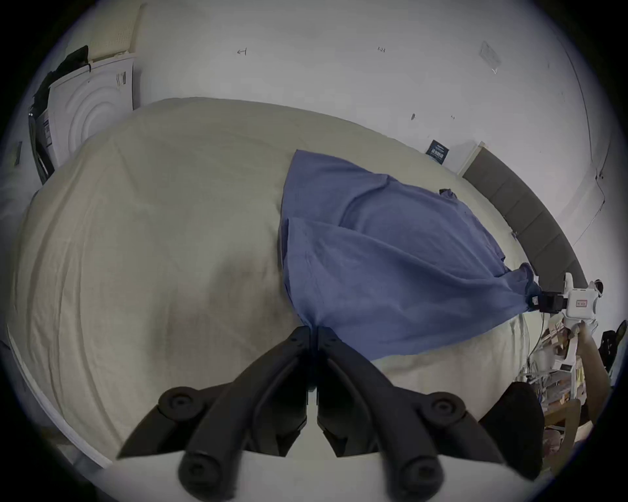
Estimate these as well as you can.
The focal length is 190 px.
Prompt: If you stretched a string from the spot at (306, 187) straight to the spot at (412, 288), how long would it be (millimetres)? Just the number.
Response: 194

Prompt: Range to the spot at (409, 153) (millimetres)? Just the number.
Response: 704

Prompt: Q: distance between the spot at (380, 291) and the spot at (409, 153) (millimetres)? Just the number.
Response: 805

